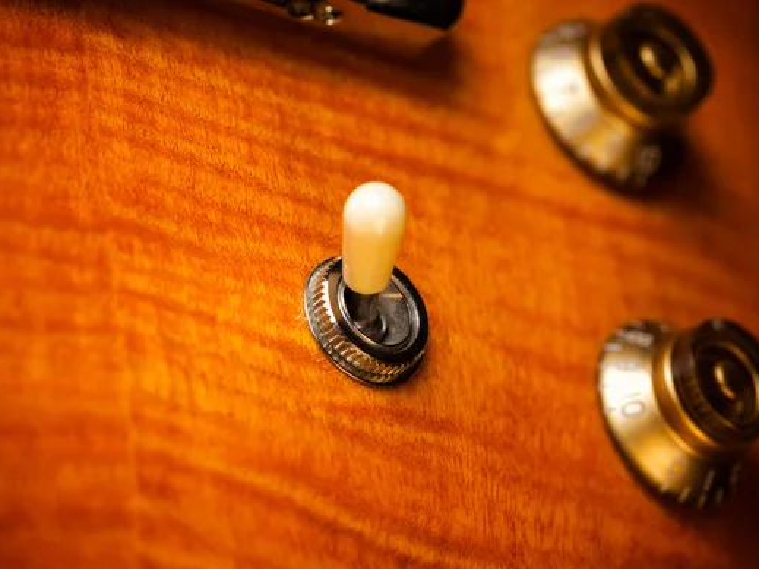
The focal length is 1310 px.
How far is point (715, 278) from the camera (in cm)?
19.3
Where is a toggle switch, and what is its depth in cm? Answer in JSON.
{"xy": [369, 294], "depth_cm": 15.0}
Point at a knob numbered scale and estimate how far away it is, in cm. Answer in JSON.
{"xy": [686, 404], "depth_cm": 16.9}
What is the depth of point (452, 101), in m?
0.181
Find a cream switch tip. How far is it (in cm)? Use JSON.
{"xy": [372, 236], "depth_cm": 13.8}
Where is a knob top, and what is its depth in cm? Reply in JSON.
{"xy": [727, 382], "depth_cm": 17.1}
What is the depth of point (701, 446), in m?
0.170
